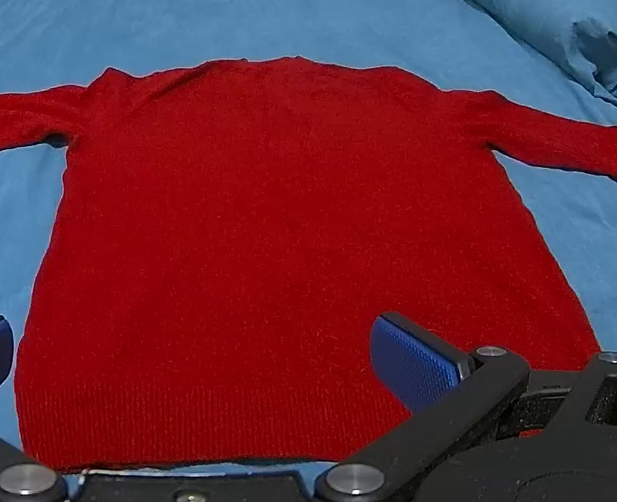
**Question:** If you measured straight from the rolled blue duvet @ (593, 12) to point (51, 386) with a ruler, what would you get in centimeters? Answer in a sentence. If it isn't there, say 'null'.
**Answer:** The segment joining the rolled blue duvet @ (593, 12) and point (51, 386) has a length of 88.0 cm.

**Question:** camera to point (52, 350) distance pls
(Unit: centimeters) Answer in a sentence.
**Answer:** The depth at point (52, 350) is 36.2 cm.

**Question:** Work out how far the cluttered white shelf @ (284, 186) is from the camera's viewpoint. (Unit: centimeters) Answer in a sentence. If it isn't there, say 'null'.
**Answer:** null

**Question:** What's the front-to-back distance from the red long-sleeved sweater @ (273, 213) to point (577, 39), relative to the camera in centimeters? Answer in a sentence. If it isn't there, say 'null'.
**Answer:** From the viewpoint, point (577, 39) is farther than the red long-sleeved sweater @ (273, 213) by approximately 25.4 cm.

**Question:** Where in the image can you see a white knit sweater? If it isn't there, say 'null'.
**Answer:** null

